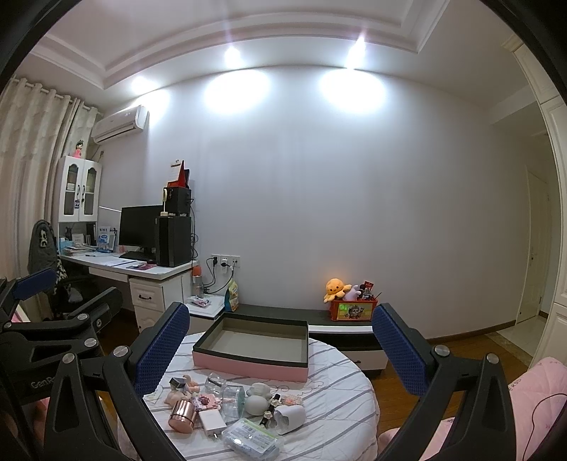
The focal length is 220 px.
What depth would a depth sensor at the camera report for point (93, 263)?
1. 4.1ft
2. 2.4ft
1
What depth would a depth sensor at the camera report for point (276, 112)?
1. 5.1ft
2. 2.5ft
3. 1.2ft
4. 10.4ft
1
What depth would a depth sensor at the camera report for point (353, 336)?
1. 1.9ft
2. 4.1ft
3. 2.8ft
2
